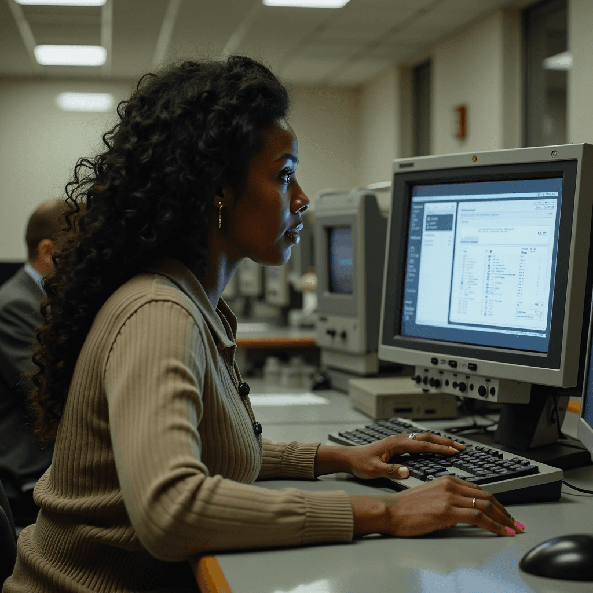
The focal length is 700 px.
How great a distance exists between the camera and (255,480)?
1085 mm

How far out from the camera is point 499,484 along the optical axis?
3.10ft

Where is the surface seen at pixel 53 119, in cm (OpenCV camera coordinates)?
(-242, -176, 695)

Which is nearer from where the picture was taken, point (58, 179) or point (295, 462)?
point (295, 462)

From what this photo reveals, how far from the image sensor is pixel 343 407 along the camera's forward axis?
1813mm

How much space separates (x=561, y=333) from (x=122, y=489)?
691 millimetres

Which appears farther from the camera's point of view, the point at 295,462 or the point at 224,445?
the point at 295,462

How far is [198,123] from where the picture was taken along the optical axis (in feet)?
3.04

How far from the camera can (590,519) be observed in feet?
3.01

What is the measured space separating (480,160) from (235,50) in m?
5.00

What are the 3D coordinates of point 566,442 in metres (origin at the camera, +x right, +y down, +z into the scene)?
(0.48, 0.26, 1.24)

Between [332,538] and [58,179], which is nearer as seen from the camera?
[332,538]

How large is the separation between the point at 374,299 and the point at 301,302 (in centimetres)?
198

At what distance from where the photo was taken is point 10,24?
513 centimetres

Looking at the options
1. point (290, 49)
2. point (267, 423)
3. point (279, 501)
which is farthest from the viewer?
point (290, 49)

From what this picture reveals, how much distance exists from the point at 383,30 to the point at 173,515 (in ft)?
17.2

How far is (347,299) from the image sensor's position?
6.80 feet

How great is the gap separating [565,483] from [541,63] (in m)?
4.37

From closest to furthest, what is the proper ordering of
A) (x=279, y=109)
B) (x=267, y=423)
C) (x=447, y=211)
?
(x=279, y=109) < (x=447, y=211) < (x=267, y=423)

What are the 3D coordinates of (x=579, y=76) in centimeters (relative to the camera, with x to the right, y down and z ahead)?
(164, -127, 405)

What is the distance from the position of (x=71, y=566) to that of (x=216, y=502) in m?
0.29

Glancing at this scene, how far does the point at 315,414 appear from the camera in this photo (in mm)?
1730

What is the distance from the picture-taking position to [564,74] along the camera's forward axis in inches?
181
